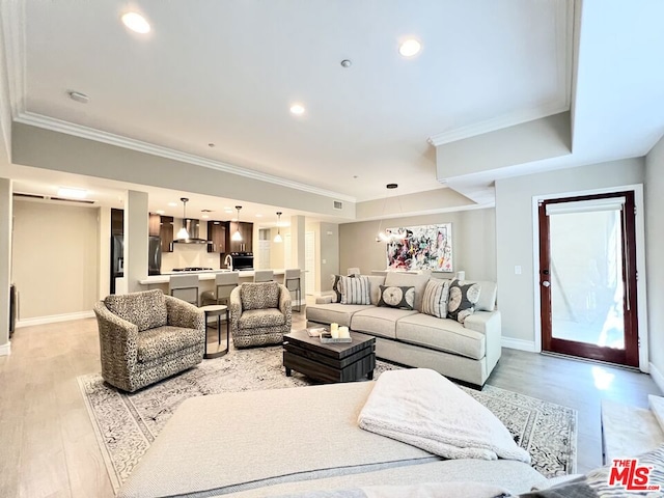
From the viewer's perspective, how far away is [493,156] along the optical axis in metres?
3.48

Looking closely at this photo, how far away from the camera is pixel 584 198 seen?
355 centimetres

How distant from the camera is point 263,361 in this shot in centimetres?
347

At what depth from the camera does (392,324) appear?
3.39 meters

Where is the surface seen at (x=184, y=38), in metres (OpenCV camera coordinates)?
(-1.06, -1.50, 2.03)

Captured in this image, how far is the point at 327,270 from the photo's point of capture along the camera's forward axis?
8.97 metres

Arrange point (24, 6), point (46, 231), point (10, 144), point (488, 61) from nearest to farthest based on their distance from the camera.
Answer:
point (24, 6), point (488, 61), point (10, 144), point (46, 231)

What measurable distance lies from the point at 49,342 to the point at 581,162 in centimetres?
768

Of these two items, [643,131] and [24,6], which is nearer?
[24,6]

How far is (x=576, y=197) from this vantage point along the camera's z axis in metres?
3.61

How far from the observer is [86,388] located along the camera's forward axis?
2.79 metres

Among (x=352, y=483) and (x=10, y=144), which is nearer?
(x=352, y=483)

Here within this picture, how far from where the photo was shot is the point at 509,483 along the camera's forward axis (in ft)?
2.95

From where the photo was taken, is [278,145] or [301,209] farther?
[301,209]

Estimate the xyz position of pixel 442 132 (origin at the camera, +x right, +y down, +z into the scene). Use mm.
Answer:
(1407, -1486, 3619)

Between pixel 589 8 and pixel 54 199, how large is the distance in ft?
25.6

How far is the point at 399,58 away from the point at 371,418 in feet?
8.23

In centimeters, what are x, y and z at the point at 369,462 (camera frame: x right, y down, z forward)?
(14, 77, 103)

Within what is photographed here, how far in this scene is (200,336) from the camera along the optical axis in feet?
10.7

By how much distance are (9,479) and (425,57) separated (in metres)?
3.92

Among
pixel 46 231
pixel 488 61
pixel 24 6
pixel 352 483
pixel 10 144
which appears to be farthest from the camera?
pixel 46 231

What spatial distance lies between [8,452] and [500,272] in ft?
16.9

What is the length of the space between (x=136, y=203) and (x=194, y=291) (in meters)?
1.62
